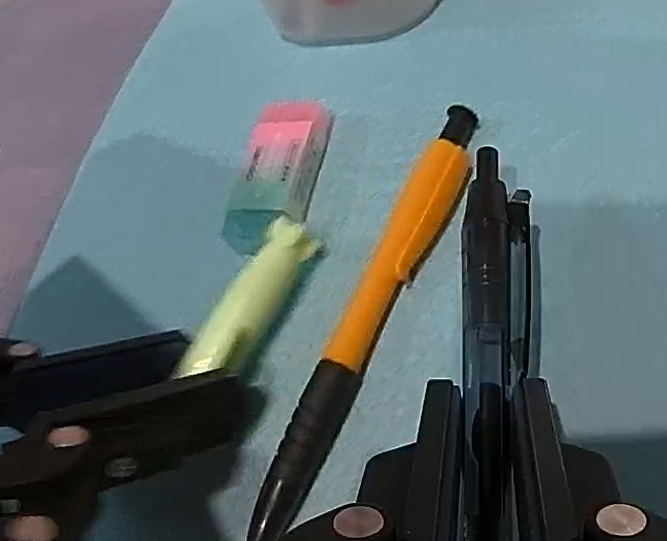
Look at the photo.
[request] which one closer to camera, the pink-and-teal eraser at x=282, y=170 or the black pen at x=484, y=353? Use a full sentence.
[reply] When the pink-and-teal eraser at x=282, y=170 and the black pen at x=484, y=353 are compared by distance to the camera, the closer is the black pen.
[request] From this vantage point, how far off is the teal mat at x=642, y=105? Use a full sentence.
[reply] From the viewpoint of this photo, the teal mat at x=642, y=105 is 6.4 inches away.
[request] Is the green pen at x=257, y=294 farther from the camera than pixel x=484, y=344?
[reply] yes
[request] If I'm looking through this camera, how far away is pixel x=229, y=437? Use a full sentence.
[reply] From the lens, pixel x=229, y=437 is about 6.1 inches away.
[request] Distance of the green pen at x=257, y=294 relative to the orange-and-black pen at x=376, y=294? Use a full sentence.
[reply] The vector from the orange-and-black pen at x=376, y=294 to the green pen at x=257, y=294 has a length of 1.2 inches.
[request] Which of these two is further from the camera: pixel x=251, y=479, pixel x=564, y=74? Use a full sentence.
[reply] When pixel x=251, y=479 and pixel x=564, y=74 are compared by camera distance, the farther is pixel x=564, y=74.
